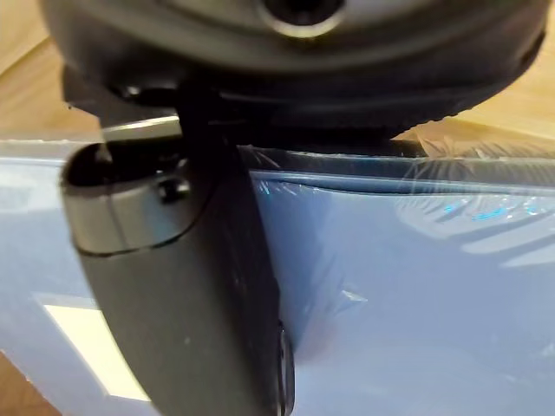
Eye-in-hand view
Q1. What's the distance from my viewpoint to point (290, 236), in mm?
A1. 79 mm

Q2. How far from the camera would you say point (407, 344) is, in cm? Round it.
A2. 10 cm

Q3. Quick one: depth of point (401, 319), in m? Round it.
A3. 0.09 m

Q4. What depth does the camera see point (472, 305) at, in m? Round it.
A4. 0.09 m

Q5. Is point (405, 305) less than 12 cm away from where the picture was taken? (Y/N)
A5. Y

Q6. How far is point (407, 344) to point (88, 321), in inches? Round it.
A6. 5 in

